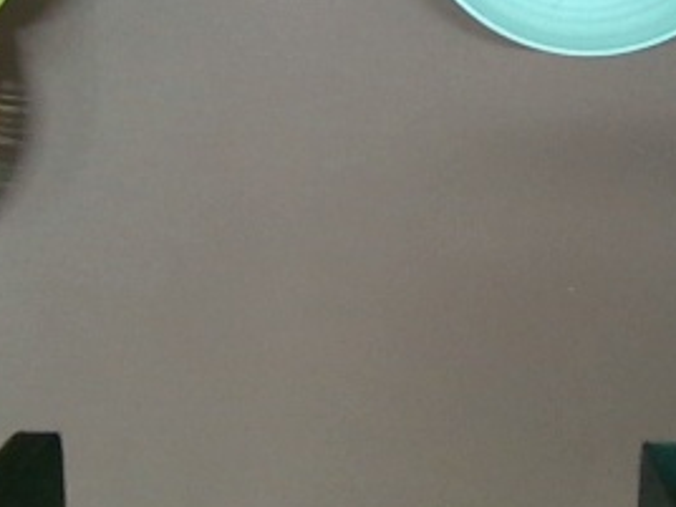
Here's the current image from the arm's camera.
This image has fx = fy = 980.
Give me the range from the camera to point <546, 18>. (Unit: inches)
19.9

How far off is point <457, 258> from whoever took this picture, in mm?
584

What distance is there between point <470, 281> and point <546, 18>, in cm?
16.7

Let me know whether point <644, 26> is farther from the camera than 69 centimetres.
No

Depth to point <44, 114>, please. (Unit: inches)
22.6

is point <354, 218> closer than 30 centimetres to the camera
No

